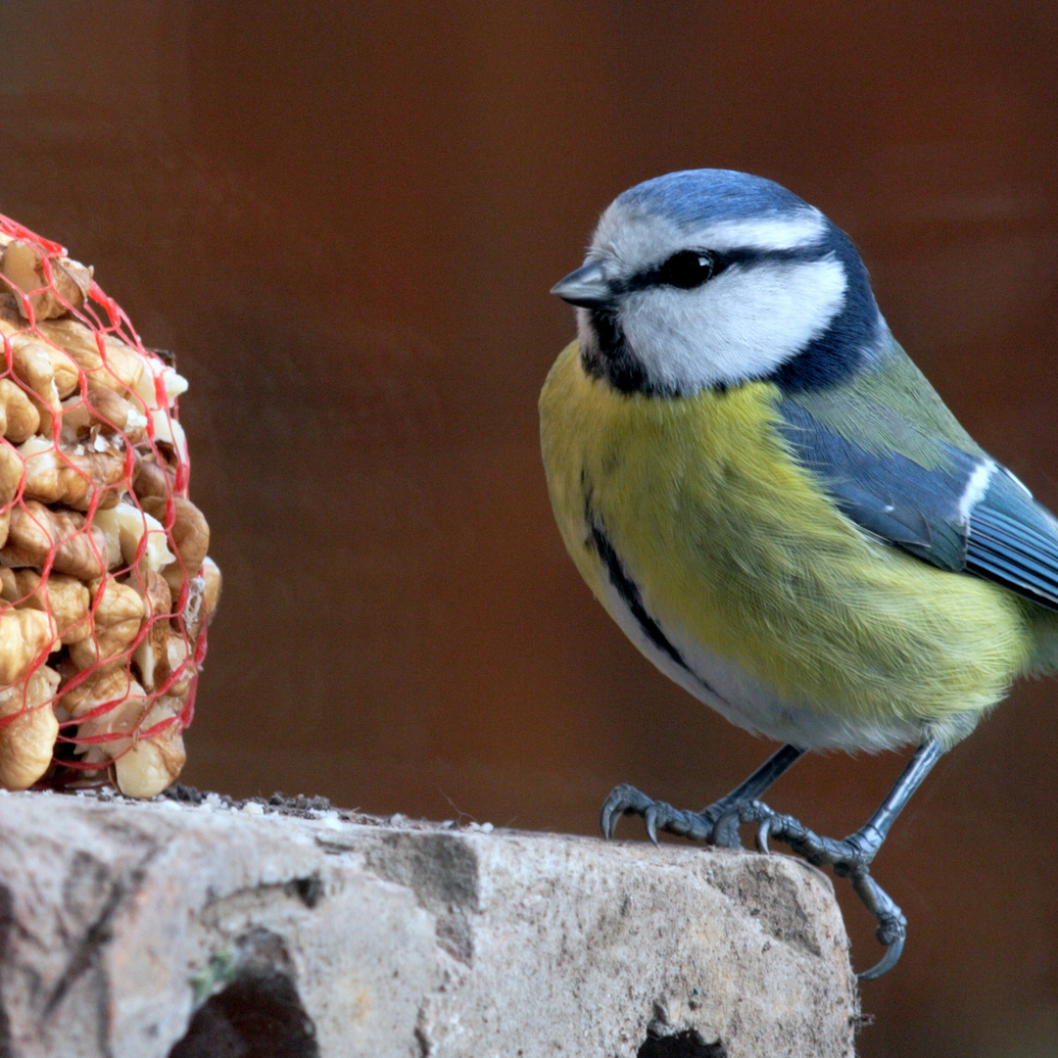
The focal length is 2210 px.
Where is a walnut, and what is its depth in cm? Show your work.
Pixel: (20, 732)
Opposite edges: (0, 788), (45, 667)
Size in the image = √((45 − 0)² + (788 − 667)²) = 129 px
Real size ≈ 1.5 cm
Depth = focal length × real size / size in the image = 2210 × 1.5 / 129 = 25.7 cm
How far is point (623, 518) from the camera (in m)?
0.308
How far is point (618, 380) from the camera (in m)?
0.316
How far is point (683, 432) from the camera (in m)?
0.309
